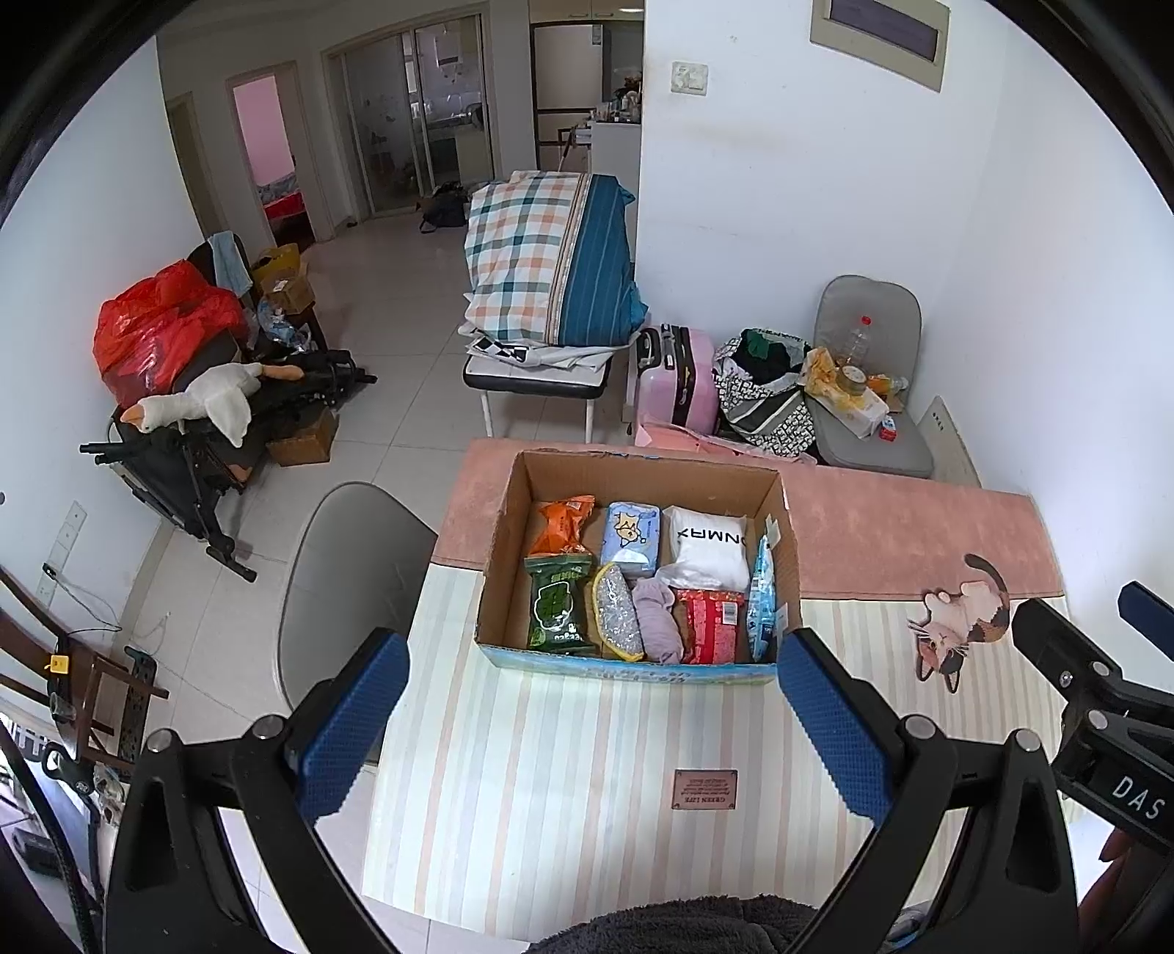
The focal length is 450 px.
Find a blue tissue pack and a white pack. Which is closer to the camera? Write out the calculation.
Blue tissue pack: at (633, 525), depth ≈ 58.3 cm
White pack: at (706, 544), depth ≈ 52.8 cm
Depths: 52.8 < 58.3
Closer to the camera: white pack
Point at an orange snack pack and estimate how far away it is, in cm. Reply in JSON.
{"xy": [569, 514], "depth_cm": 57.2}
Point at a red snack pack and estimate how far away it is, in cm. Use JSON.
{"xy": [711, 610], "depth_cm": 50.0}
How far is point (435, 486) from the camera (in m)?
1.556
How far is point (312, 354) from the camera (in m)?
1.626
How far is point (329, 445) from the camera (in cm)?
166.9
